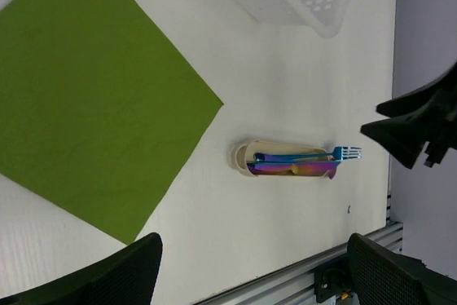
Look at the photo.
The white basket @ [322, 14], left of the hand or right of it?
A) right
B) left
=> A
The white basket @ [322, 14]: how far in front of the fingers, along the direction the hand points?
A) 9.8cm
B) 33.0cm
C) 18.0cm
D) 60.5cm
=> B
